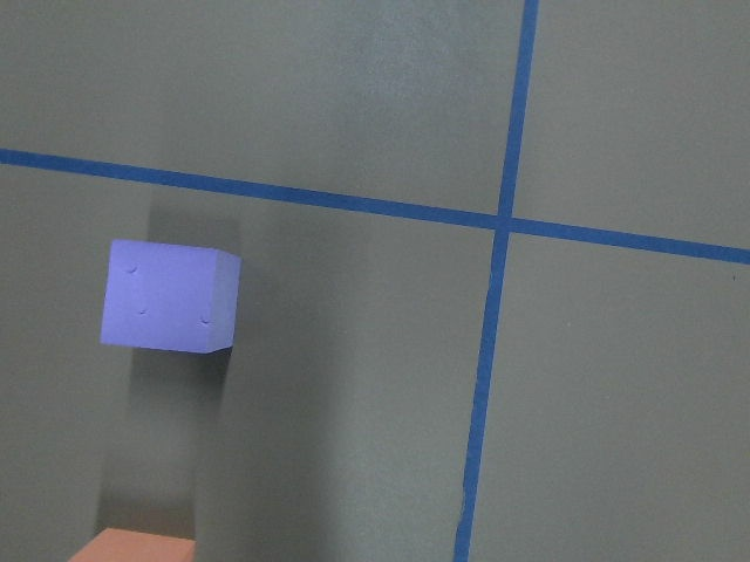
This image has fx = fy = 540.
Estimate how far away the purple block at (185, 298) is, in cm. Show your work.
Actual size ≈ 7.8 cm
Endpoints: (106, 290), (236, 304)
Size in the image = √((236 - 106)² + (304 - 290)²) = 131 px
Depth = focal length × actual size / size in the image = 540 × 7.8 / 131 = 32.2 cm
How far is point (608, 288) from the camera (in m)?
0.38
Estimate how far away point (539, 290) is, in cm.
37.7
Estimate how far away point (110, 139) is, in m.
0.37
